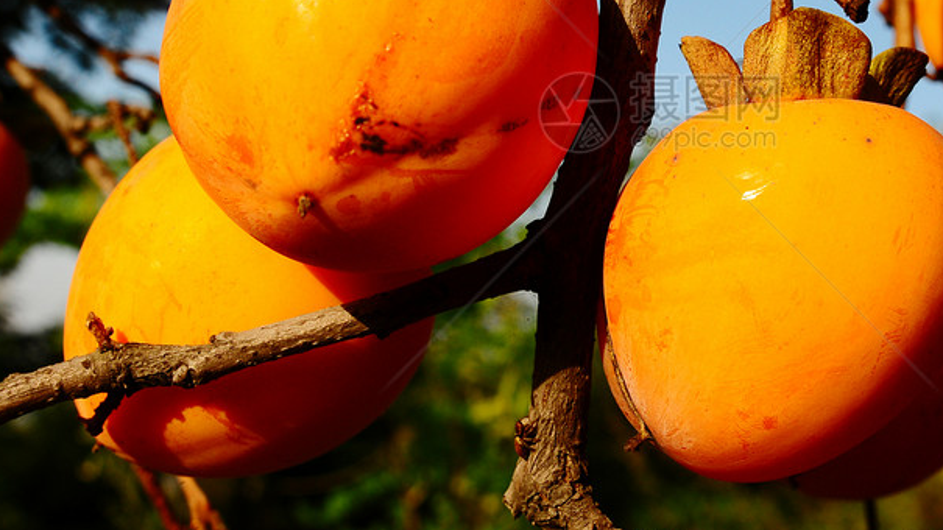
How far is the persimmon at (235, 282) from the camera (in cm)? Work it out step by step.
Edges: (84, 238), (388, 407)
Actual span ≈ 6.9 cm
Apparent span = √((388 - 84)² + (407 - 238)²) = 348 px
Focal length ≈ 1560 px
Distance from the camera = focal length · actual span / apparent span = 1560 · 6.9 / 348 = 30.9 cm
